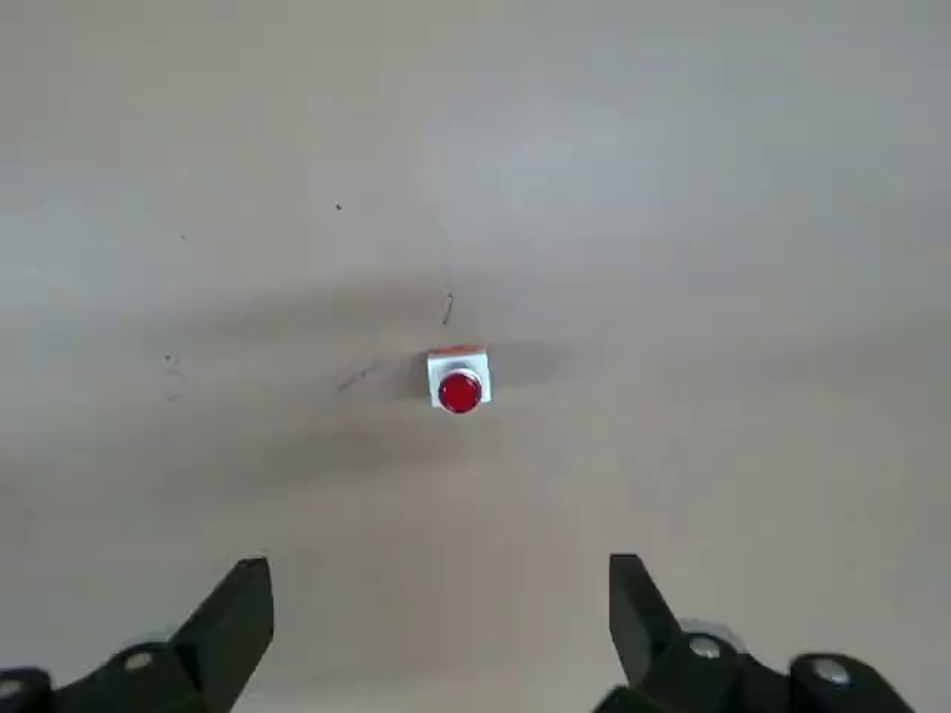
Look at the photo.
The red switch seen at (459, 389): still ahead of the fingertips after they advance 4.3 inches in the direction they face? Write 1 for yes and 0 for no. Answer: 1
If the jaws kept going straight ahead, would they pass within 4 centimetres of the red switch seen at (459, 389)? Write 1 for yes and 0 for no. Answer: 1
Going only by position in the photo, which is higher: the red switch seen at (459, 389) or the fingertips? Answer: the red switch seen at (459, 389)
